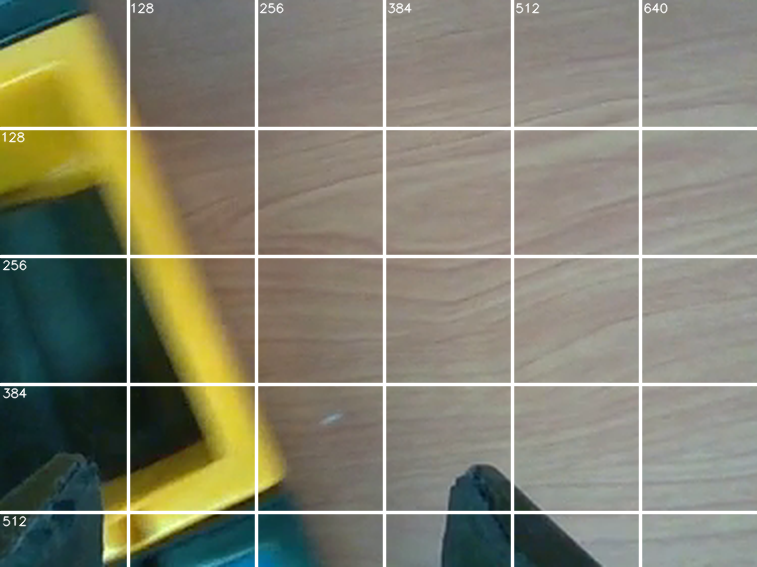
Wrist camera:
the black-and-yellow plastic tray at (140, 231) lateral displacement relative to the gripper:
0.033 m left.
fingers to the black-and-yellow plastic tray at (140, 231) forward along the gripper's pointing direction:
0.091 m.
